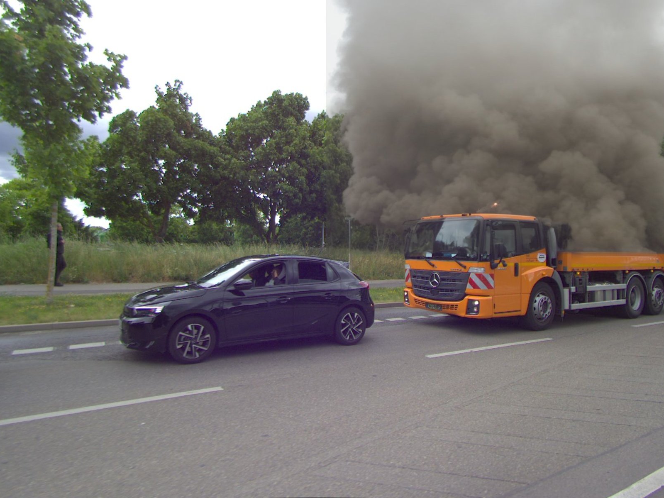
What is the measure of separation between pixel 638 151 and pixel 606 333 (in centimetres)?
3642

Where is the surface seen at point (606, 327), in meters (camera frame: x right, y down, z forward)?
(5.55, 1.52, 8.42)

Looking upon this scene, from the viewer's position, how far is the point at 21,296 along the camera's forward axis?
9.42 meters

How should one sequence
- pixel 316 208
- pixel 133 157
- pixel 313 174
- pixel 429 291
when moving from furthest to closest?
pixel 316 208
pixel 313 174
pixel 133 157
pixel 429 291

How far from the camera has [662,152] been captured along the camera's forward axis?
3317cm

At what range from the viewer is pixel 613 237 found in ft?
33.3

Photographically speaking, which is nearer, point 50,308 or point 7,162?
point 50,308

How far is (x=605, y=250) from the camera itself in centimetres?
1003

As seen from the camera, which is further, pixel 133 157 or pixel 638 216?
pixel 133 157

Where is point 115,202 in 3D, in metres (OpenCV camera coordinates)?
(-11.40, -2.36, 21.26)

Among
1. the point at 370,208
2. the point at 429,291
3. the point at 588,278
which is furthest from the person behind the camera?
the point at 370,208

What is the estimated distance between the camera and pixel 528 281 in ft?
26.8

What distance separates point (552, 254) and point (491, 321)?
6.11 feet

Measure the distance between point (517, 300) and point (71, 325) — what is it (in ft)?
28.0

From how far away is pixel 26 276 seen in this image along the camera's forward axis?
12.6 meters

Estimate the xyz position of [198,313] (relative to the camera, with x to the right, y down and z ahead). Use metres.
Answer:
(-1.84, 0.85, 5.60)

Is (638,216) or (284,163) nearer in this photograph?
(638,216)

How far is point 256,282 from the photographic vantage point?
22.5 ft

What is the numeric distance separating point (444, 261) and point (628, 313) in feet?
18.5

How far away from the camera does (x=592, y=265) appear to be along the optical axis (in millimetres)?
9602

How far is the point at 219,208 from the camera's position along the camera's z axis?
82.8ft

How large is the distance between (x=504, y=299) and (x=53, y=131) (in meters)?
10.1

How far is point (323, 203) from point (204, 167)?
8.76 meters
